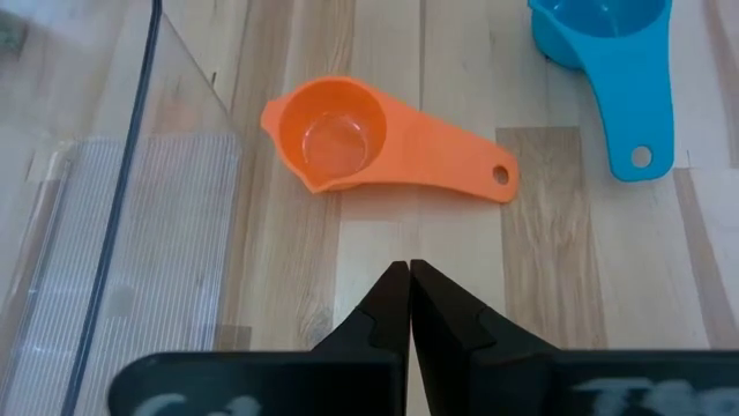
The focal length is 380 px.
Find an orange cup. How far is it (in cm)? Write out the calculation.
Position in the image: (355, 139)
Endpoints: (268, 131), (492, 143)
Size in pixels = sqrt((492 - 268)**2 + (143 - 131)**2) = 224 px
Real size ~ 11.6 cm
Distance = focal length * real size / size in pixels = 380 * 11.6 / 224 = 19.7 cm
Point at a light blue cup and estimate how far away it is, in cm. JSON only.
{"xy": [625, 38], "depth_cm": 18.1}
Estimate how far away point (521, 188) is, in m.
0.200
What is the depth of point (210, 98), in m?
0.242
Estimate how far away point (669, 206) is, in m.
0.188
